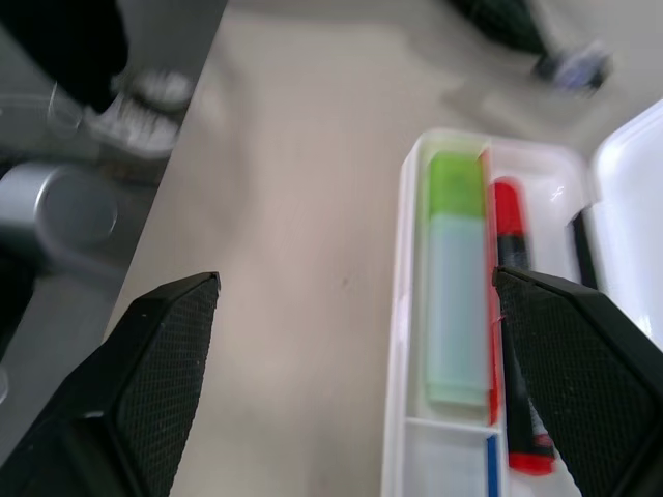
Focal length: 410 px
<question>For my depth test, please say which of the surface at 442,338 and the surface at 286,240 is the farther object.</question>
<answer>The more distant is the surface at 286,240.</answer>
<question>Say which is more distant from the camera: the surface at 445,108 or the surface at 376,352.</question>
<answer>It would be the surface at 445,108.</answer>
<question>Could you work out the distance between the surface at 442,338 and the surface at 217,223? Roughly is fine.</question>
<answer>My estimate is 12 cm.</answer>
